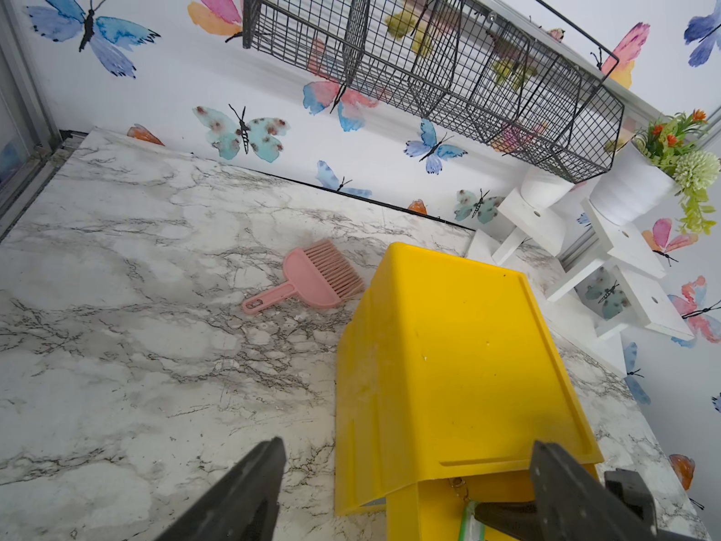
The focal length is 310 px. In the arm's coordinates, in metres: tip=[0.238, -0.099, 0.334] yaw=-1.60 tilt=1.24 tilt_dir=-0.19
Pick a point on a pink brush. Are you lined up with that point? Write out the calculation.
Pink brush: at (324, 281)
Going straight down, the gripper lands at: (270, 540)
Offset right in the picture ≈ -0.005 m, ignoring height (the point only appears right of the landing spot because of the viewpoint)
Offset up in the picture ≈ 0.314 m
Picture right, in the arm's axes = (cos(yaw), sin(yaw)) = (cos(-1.60), sin(-1.60)) = (-0.029, -1.000)
Picture up, in the arm's axes = (-sin(yaw), cos(yaw)) = (1.000, -0.029)
Move = offset right × picture right + offset up × picture up = -0.005 × (-0.029, -1.000) + 0.314 × (1.000, -0.029) = (0.314, -0.004) m
Target = tip + move = (0.238, -0.099) + (0.314, -0.004) = (0.552, -0.103) m
Distance to move = √(0.314² + (-0.004)²) = 0.314 m
Lined up (within 0.02 m)? 0.314 ≥ 0.02, so no
